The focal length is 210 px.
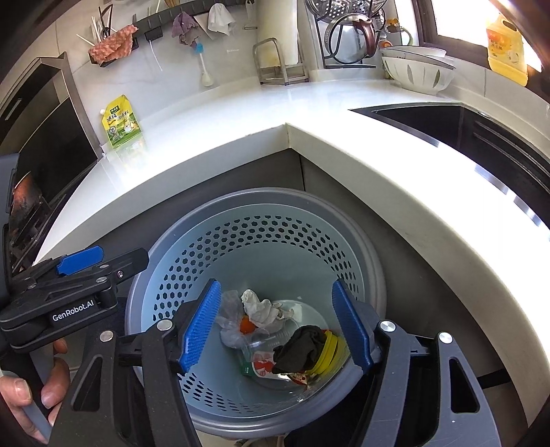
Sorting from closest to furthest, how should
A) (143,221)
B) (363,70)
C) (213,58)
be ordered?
1. (143,221)
2. (363,70)
3. (213,58)

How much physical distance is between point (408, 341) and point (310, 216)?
0.190m

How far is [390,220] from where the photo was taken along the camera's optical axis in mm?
145

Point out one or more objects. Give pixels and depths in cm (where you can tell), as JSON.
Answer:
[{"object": "dark sink", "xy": [447, 124]}, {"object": "orange peel", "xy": [246, 324], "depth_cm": 35.3}, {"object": "grey-blue perforated trash basket", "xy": [261, 196], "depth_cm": 25.9}, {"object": "dark grey rag", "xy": [303, 347], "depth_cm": 29.9}]

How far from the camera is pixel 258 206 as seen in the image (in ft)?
0.882

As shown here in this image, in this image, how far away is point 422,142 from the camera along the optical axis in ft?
0.522

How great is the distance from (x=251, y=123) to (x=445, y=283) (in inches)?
11.37

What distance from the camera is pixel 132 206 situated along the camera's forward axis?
0.226 meters

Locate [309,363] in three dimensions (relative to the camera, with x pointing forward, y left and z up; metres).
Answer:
(0.285, -0.053, -0.202)

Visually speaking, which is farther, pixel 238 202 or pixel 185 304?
pixel 238 202

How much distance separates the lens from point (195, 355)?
7.2 cm

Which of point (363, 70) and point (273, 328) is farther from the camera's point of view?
point (363, 70)

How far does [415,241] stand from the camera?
0.410ft

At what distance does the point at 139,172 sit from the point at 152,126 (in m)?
0.523

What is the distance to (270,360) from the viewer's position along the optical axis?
13.00 inches

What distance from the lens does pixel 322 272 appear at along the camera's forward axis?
11.36 inches

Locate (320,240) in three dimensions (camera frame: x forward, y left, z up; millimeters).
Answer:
(254, -54, -7)

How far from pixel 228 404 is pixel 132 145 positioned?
0.599 m
